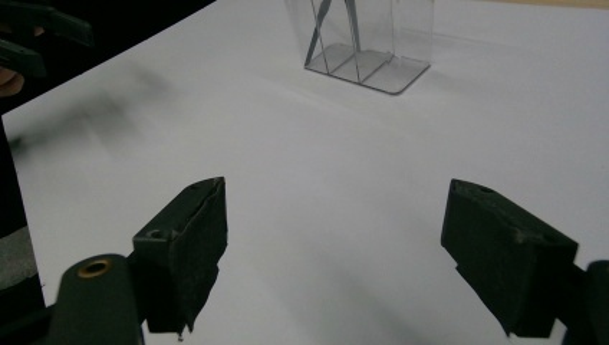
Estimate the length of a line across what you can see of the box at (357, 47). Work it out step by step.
True span ≈ 12.8 cm
Endpoints: (300, 47), (431, 47)
Apparent span = 431 − 300 = 131 px
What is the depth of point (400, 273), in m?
0.172
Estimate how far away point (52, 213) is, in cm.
29.1
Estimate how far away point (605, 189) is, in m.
0.174
